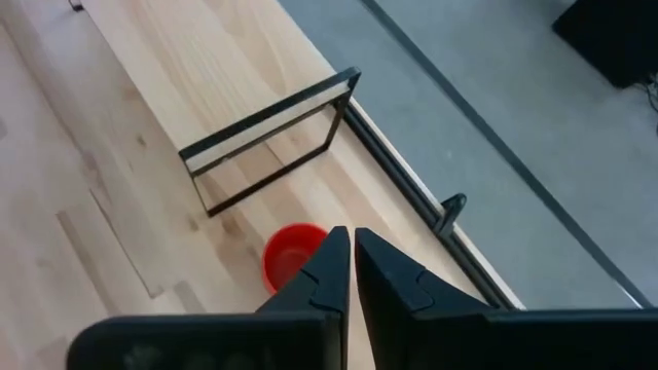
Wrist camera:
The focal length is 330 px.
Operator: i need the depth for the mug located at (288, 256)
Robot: 0.417 metres, roughly.
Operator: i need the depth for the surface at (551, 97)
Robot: 1.904 metres, roughly.
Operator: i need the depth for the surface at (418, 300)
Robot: 0.064 metres, roughly.
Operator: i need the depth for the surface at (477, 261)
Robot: 0.492 metres, roughly.
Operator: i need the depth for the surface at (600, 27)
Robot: 1.937 metres, roughly.
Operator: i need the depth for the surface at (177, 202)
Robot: 0.451 metres, roughly.
